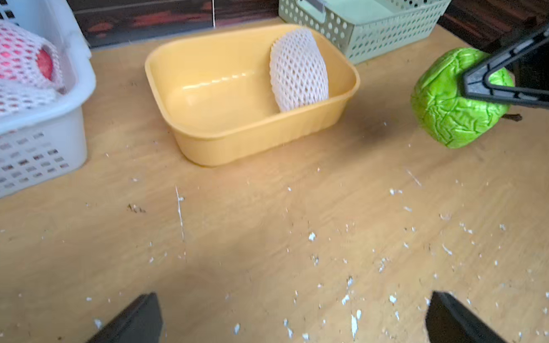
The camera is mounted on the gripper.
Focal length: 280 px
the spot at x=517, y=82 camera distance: 0.180 meters
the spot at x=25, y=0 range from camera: 0.331 meters
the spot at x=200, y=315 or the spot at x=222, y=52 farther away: the spot at x=222, y=52
